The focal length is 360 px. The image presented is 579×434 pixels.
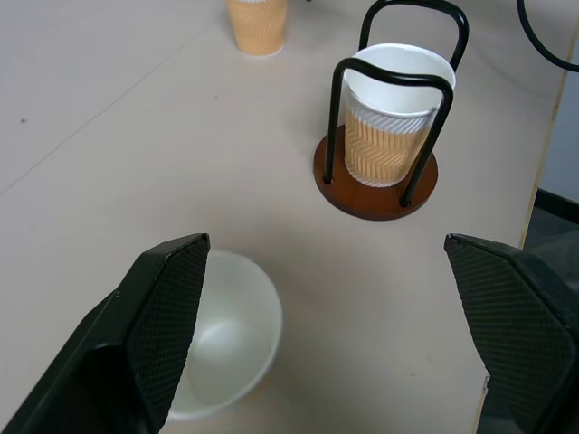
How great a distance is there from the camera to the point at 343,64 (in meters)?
0.20

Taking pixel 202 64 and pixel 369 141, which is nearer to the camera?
pixel 369 141

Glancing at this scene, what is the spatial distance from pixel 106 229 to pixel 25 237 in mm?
68

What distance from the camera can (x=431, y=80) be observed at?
0.19 metres

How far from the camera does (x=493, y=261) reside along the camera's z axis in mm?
81

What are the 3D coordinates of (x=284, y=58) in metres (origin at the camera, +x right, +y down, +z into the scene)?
(-0.006, -0.180, 0.397)

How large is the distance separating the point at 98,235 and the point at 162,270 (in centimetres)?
25.1

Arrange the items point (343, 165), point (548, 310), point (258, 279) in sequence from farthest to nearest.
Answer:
1. point (343, 165)
2. point (258, 279)
3. point (548, 310)

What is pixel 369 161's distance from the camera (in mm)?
264

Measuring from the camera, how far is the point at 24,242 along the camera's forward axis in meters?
0.29

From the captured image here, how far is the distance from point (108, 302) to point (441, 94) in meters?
0.22

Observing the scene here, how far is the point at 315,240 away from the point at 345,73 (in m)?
0.12

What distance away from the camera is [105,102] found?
1.224 ft

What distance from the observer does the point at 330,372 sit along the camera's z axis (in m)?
0.23

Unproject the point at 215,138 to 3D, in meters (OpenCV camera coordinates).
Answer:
(-0.070, -0.076, 0.338)

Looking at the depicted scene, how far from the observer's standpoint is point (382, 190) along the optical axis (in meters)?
0.29

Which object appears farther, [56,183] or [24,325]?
[56,183]

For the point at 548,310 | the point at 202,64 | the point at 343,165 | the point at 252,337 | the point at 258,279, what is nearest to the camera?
the point at 548,310

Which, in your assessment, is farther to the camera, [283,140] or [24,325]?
[283,140]

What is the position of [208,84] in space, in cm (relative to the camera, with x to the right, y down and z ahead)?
(-8.7, -14.4, 38.0)

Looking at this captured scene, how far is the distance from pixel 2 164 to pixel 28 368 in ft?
0.68

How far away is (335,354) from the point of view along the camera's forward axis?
0.766ft
